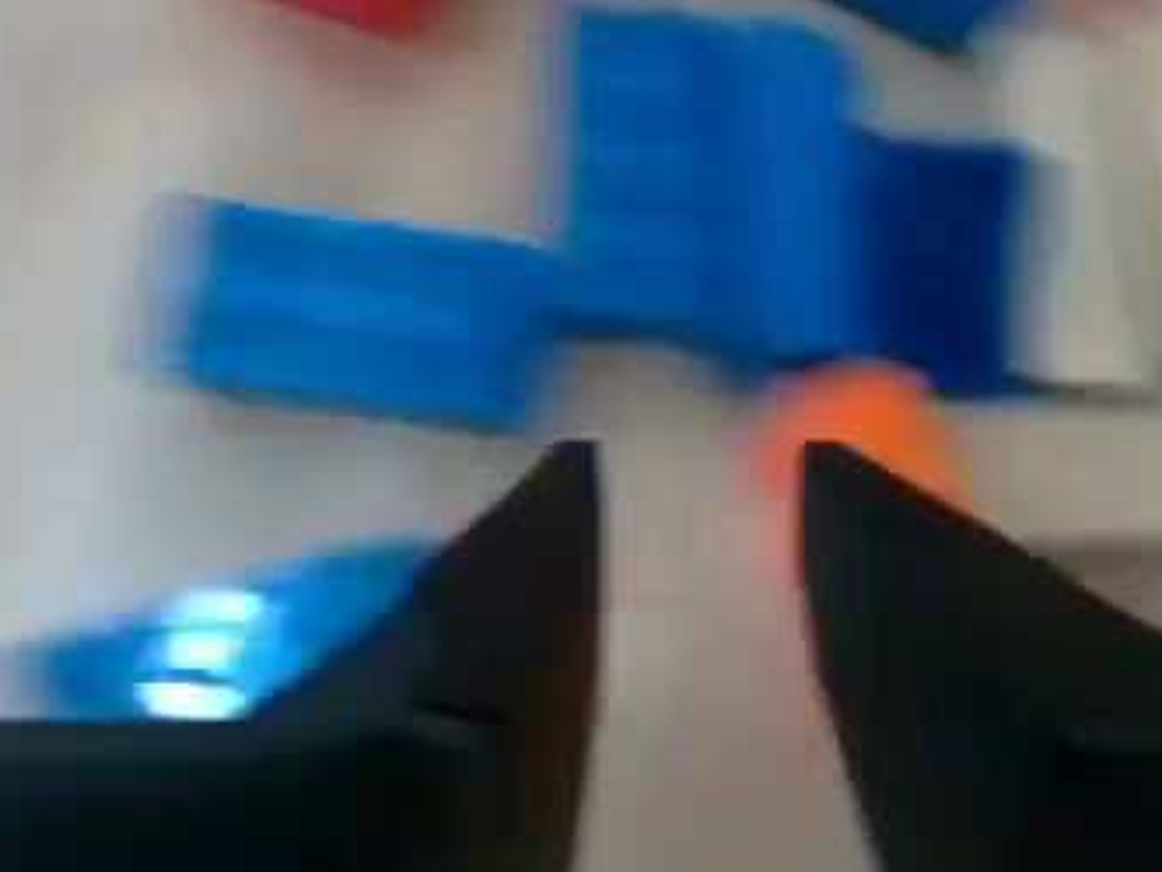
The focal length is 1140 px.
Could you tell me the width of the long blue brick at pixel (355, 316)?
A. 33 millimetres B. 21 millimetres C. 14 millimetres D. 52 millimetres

A

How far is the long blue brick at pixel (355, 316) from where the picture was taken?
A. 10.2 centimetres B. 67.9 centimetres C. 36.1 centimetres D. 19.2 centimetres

D

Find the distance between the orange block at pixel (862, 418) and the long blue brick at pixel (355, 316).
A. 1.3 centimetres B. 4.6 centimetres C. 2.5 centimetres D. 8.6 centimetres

D

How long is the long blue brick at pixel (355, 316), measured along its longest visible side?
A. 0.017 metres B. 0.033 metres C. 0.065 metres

C

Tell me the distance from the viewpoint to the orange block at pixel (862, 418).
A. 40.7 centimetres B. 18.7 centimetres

B

